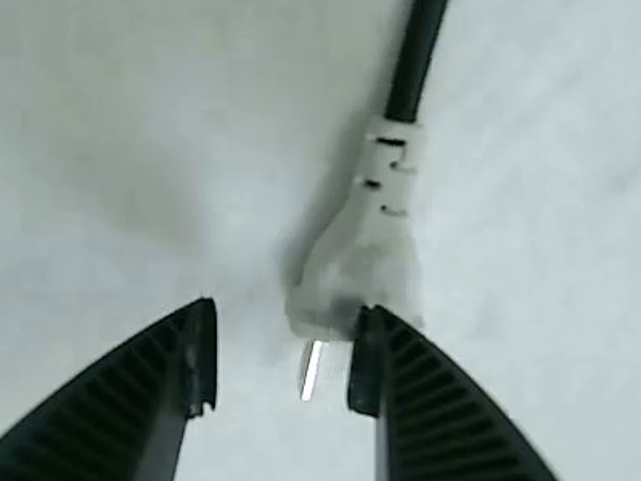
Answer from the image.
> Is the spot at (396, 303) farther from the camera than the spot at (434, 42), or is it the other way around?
the spot at (396, 303)
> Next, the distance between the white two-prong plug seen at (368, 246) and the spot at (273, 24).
1.7 inches
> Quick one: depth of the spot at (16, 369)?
5.5 inches
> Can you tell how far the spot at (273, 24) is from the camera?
4.6 inches
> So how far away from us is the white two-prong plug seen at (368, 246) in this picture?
5.3 inches
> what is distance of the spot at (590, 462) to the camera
6.4 inches
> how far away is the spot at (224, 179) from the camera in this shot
5.0 inches
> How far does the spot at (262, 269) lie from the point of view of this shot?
5.4 inches
